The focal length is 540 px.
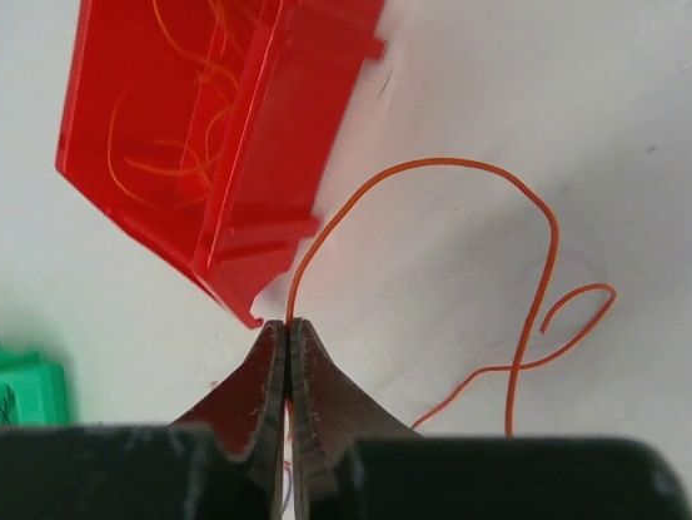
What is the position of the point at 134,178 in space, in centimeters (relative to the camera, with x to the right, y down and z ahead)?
(-12.3, -4.7, 29.7)

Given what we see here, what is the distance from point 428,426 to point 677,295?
12.0 centimetres

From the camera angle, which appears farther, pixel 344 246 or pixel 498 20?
pixel 344 246

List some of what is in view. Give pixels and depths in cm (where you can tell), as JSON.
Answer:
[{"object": "red bin", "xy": [177, 110], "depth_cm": 29.5}, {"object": "red cable", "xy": [446, 161]}]

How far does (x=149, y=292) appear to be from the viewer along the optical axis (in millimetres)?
364

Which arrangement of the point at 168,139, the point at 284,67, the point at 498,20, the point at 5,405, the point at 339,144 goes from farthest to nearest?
the point at 5,405, the point at 168,139, the point at 339,144, the point at 498,20, the point at 284,67

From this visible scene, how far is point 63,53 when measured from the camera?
0.382 metres

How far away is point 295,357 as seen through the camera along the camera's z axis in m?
0.109

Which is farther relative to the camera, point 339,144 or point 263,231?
point 339,144

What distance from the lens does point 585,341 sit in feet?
0.731

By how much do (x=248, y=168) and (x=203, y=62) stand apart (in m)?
0.112

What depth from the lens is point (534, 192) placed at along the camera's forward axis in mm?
226

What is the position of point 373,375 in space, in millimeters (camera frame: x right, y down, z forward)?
(13, 59, 276)

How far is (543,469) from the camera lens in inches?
1.23

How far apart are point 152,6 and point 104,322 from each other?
0.243m

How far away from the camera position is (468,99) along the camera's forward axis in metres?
0.234

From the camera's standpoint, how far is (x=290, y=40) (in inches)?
7.67

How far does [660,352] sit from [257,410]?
183 millimetres
